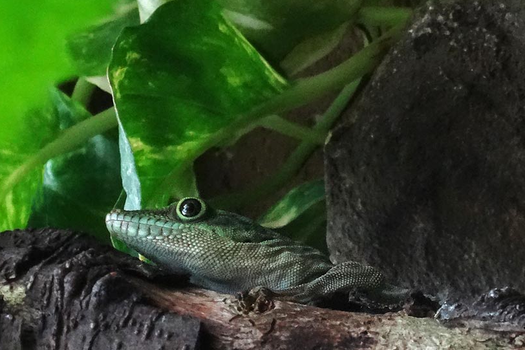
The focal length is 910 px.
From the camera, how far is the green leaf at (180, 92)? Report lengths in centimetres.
Around 19.6cm.
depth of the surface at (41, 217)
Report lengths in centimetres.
Around 22.9cm.
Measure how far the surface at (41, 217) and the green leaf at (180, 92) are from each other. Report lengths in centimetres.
Around 5.8cm.
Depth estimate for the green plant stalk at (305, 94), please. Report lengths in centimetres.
Around 21.6cm.
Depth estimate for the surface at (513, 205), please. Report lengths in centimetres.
Around 19.8cm.
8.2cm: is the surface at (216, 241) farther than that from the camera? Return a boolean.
True
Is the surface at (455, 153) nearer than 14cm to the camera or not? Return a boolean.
False
